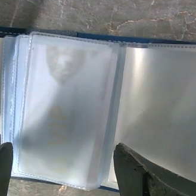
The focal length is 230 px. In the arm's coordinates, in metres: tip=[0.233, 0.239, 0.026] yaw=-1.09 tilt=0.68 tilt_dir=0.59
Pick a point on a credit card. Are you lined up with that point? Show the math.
Credit card: at (62, 118)
Spot straight below the gripper: (62, 147)
Offset right in the image ≈ 0.000 m
Offset up in the image ≈ 0.019 m
Image right, in the arm's axes = (cos(yaw), sin(yaw)) = (cos(-1.09), sin(-1.09)) = (0.462, -0.887)
Image up, in the arm's axes = (-sin(yaw), cos(yaw)) = (0.887, 0.462)
Move = offset right · image right + offset up · image up = 0.000 · (0.462, -0.887) + 0.019 · (0.887, 0.462) = (0.017, 0.009) m
Goal = tip + move = (0.233, 0.239) + (0.017, 0.009) = (0.250, 0.248) m
Length of the move = √(0.017² + 0.009²) = 0.019 m
Lined up (within 0.02 m)? 0.019 < 0.02, so yes
